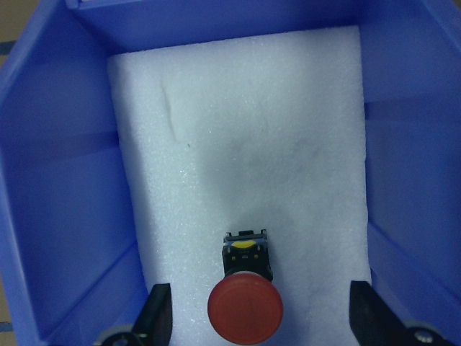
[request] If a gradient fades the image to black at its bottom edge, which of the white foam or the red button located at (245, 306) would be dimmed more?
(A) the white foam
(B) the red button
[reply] B
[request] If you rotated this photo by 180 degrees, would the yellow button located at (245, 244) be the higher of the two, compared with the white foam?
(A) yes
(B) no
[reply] A
